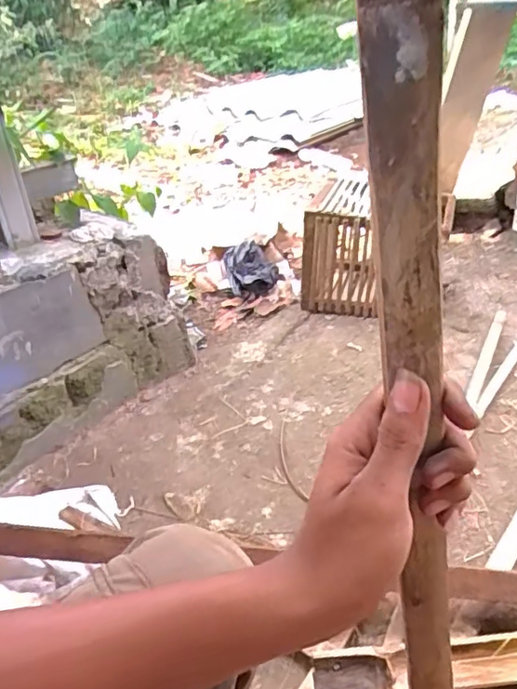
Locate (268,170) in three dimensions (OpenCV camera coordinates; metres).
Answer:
(0.047, -0.847, 2.790)

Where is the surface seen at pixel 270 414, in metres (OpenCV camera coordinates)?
(0.025, 0.153, 1.282)

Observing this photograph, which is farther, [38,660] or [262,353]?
[262,353]

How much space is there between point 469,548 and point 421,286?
2.732 ft

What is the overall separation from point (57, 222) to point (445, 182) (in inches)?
60.22

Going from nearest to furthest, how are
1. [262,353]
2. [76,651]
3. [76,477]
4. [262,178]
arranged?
[76,651] → [76,477] → [262,353] → [262,178]

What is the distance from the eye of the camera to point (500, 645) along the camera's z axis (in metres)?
0.745

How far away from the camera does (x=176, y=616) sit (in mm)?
285

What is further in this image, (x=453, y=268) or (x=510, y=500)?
(x=453, y=268)

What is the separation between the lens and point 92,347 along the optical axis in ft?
4.057

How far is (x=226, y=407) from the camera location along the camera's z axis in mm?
1307

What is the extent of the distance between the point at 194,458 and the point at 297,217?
1390mm

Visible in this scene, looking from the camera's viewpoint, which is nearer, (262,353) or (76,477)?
(76,477)

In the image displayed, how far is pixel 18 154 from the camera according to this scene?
3.882 feet

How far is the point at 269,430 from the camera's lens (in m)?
1.246

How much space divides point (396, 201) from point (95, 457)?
1.060 m

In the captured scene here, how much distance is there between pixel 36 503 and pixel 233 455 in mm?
379

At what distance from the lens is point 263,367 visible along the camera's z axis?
4.716ft

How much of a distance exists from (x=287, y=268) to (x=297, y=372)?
551mm

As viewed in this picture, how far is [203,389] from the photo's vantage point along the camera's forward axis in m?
1.371

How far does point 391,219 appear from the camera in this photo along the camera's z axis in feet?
0.774

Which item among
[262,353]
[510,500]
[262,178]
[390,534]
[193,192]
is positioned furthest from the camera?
[262,178]

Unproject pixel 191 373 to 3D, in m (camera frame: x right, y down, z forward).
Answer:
(-0.165, 0.070, 1.417)
